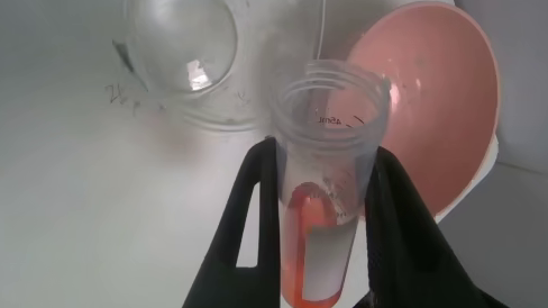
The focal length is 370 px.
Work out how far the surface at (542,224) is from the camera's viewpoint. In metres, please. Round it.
0.40 metres
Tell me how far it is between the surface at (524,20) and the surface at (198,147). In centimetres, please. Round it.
27 centimetres
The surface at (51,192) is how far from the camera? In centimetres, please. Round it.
23 centimetres
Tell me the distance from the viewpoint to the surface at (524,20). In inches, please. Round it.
11 inches
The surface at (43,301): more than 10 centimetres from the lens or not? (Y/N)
Y
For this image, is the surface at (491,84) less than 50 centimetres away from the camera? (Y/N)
Y
